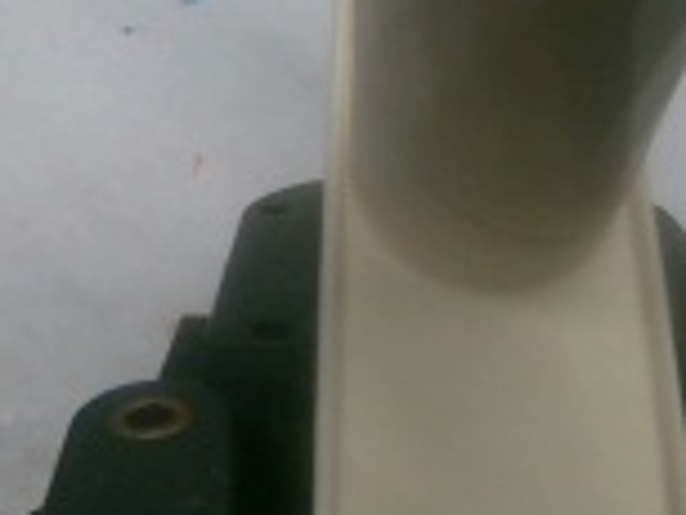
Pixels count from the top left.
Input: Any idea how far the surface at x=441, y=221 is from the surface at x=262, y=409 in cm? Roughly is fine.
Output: 2 cm.
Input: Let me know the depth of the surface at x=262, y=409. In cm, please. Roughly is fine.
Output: 8 cm.
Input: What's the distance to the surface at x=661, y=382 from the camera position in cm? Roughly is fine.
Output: 8 cm.
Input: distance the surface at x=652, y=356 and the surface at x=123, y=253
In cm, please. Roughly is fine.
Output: 16 cm.
